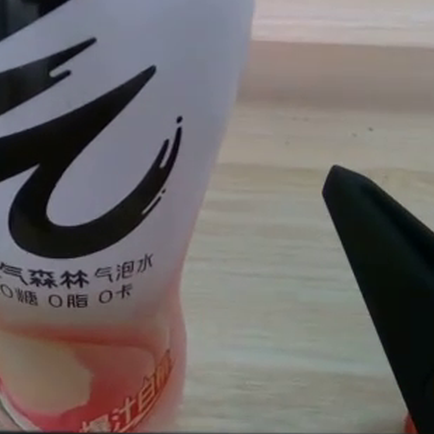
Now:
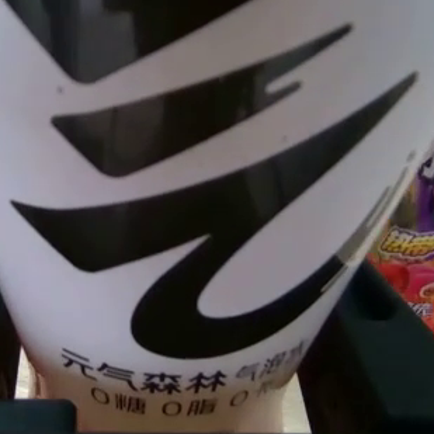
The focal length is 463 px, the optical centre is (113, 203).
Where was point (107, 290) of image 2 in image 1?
moved
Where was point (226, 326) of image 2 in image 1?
on the gripper
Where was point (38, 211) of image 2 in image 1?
on the gripper
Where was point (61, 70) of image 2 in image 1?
moved
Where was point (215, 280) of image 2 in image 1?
moved
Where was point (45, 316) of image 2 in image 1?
moved
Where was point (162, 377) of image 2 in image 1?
moved
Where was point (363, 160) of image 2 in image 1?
moved
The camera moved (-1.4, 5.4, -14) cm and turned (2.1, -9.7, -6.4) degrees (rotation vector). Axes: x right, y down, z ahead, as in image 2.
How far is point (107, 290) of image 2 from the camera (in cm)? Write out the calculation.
Same point in image 1: it moved, so can't triangulate
Estimated depth ~ 6.4 cm
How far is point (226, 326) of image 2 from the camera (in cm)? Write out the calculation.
Same point in image 1: it moves with the camera, so can't triangulate
Estimated depth ~ 6.8 cm
